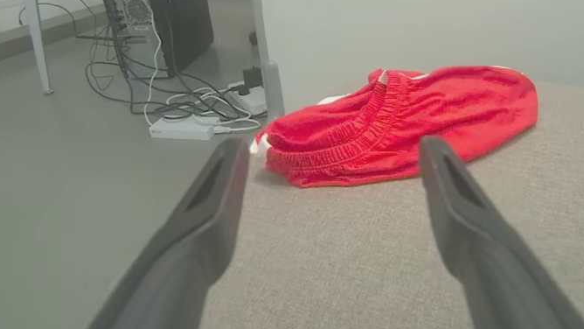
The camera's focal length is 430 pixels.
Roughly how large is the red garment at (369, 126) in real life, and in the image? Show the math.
Actual span ~ 26.7 cm
Endpoints: (264, 142), (537, 103)
Apparent span = sqrt((537 - 264)**2 + (142 - 103)**2) = 276 px
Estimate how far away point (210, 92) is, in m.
1.531
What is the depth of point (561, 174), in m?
0.331
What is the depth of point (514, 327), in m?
0.061
